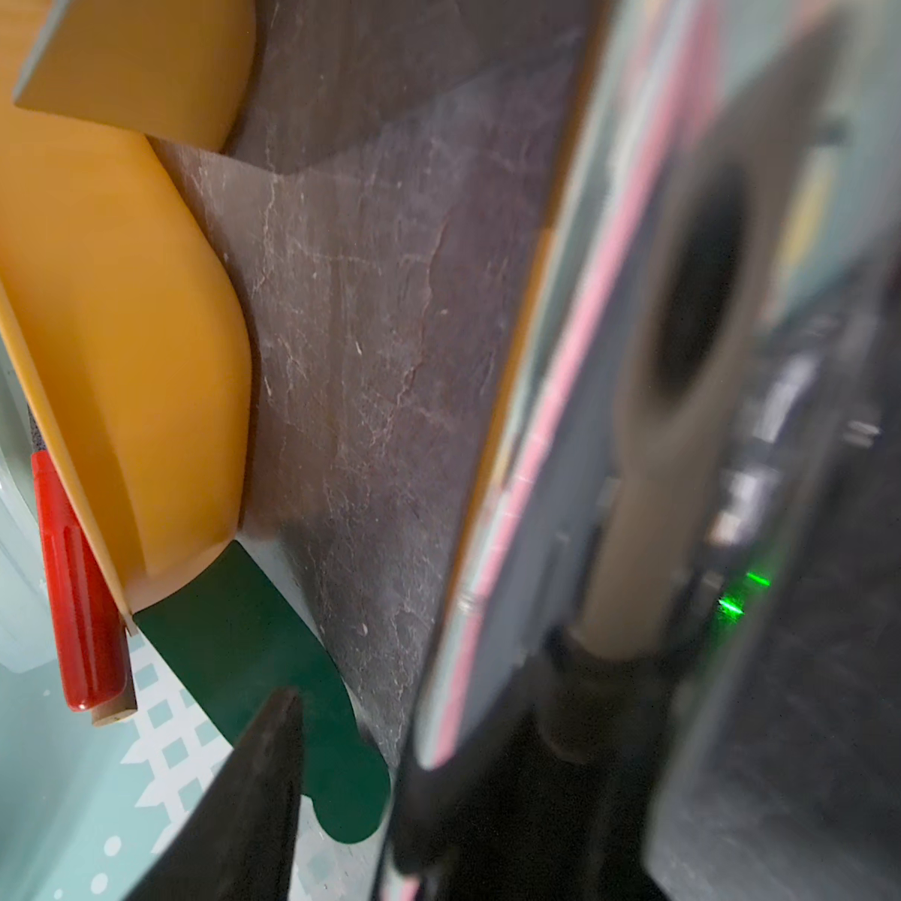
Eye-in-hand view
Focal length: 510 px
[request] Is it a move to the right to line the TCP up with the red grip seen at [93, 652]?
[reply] no
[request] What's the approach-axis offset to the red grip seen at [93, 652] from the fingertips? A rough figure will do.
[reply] 4 inches
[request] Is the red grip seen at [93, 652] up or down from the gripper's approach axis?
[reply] down
